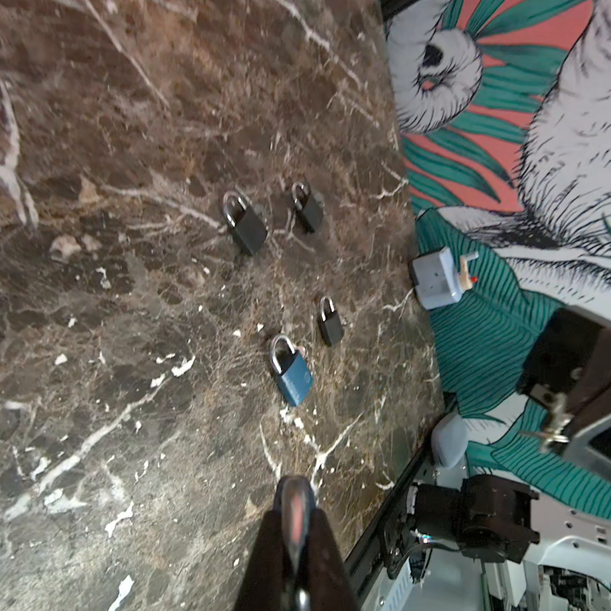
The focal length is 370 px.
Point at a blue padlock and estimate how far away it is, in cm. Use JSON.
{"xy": [293, 378], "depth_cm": 33.9}
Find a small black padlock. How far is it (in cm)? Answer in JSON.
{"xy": [246, 225], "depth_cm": 31.3}
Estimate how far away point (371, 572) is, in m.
0.437
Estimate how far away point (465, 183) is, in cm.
69.4
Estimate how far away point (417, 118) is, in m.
0.723
